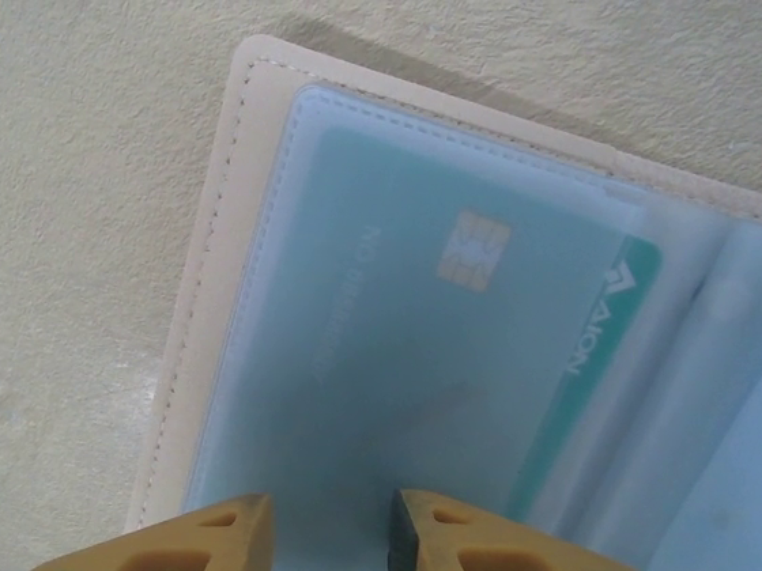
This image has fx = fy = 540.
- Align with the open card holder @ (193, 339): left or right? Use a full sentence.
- The lateral correction needed for the open card holder @ (193, 339) is to the left.
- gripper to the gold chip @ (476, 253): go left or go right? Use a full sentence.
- To bring the tool in line with the gold chip @ (476, 253), nudge it right.
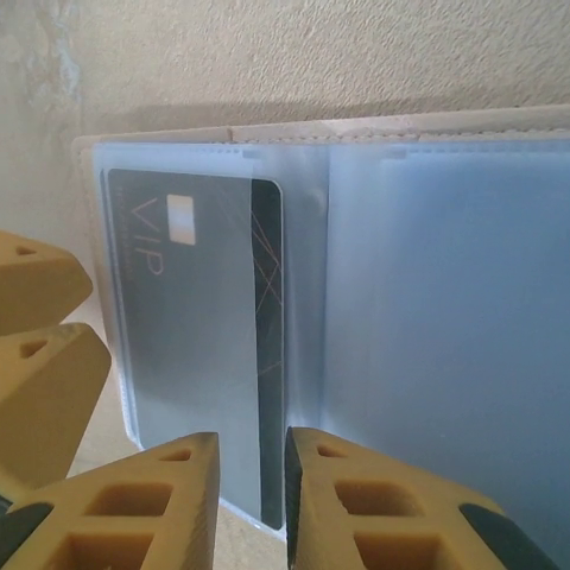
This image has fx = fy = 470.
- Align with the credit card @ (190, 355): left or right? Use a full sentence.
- The lateral correction needed for the credit card @ (190, 355) is to the left.
